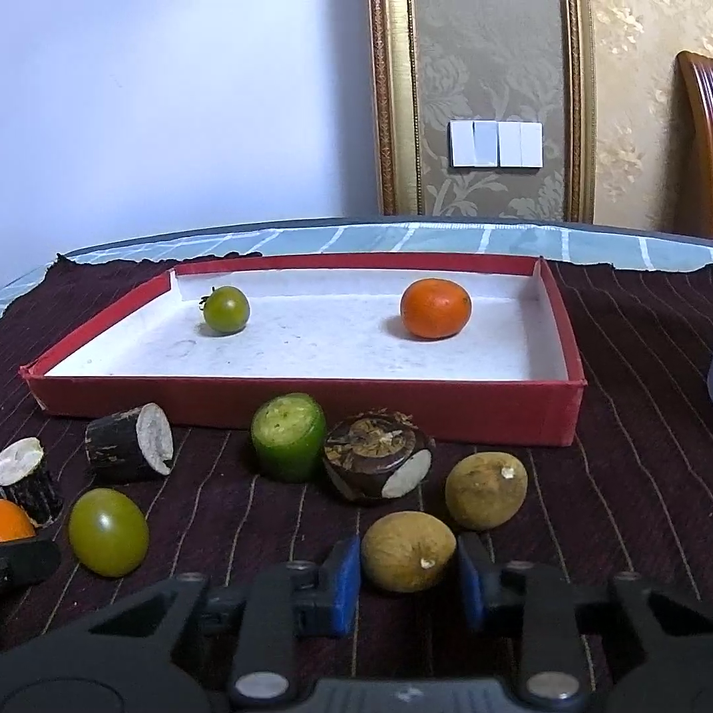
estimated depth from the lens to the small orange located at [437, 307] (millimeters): 293
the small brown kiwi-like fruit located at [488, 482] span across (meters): 0.030
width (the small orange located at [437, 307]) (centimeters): 4.4
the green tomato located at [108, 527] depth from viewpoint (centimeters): 15.6
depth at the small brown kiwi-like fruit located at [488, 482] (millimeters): 172
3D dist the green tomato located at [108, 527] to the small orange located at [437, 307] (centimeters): 21.6
